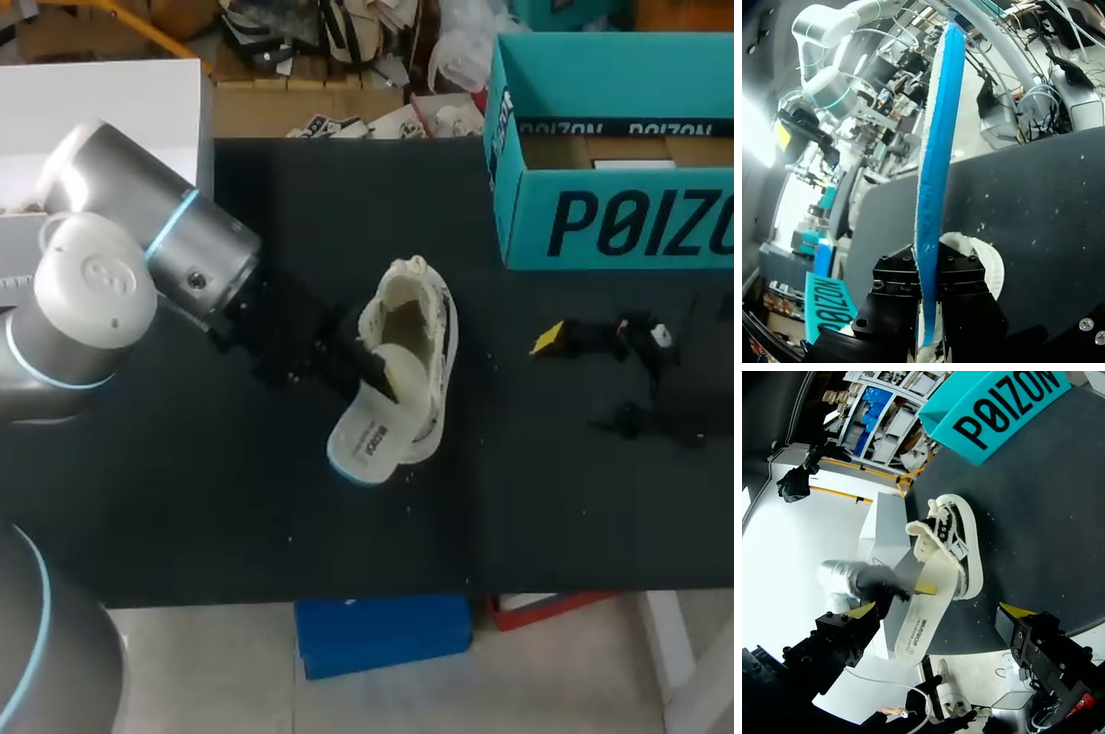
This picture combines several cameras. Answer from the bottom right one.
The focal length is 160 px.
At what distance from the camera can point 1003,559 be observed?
0.268 meters

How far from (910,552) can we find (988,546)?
0.343 m

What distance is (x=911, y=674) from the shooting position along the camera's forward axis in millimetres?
1394

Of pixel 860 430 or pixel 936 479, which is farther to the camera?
pixel 860 430

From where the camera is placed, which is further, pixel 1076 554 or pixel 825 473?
pixel 825 473

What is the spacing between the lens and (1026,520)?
0.234 meters

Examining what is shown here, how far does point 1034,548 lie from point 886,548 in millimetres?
484

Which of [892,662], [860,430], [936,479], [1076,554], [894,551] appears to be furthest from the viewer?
[860,430]

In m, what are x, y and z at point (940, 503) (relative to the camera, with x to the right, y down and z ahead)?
(0.040, -0.119, 0.377)

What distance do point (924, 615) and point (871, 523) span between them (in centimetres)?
68.7

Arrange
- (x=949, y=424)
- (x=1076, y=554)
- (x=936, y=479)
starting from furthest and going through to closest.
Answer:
(x=936, y=479) → (x=949, y=424) → (x=1076, y=554)

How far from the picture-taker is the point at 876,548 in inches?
22.32

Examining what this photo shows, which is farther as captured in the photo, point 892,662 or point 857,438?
point 857,438

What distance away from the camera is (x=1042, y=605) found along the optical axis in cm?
18.8

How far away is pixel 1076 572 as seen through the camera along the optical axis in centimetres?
14.9

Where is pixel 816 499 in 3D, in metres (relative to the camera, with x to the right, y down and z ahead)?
(-1.483, -0.711, 1.742)

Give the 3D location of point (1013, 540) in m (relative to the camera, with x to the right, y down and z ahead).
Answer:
(0.161, -0.021, 0.254)

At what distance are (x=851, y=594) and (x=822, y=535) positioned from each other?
5.368 ft

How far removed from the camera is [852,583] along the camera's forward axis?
0.356 m

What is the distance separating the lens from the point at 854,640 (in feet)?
0.253

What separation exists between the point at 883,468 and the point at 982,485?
2328 mm

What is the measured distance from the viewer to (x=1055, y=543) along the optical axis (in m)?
0.184

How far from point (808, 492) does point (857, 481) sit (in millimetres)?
1018
